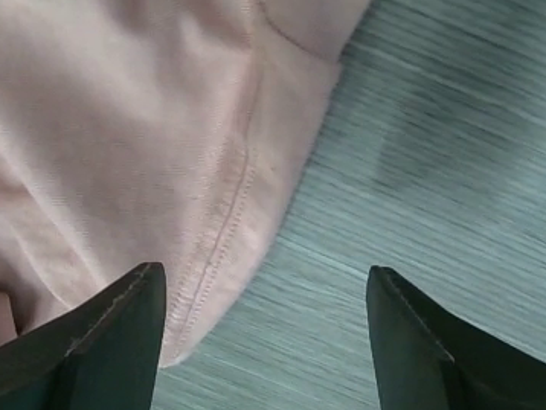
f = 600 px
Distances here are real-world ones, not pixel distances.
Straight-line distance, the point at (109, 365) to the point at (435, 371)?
0.053 m
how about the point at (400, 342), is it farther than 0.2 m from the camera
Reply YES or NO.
NO
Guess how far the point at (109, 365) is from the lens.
0.101 m
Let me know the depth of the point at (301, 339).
0.215 m
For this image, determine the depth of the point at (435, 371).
0.086 m
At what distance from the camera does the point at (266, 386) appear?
0.236 m
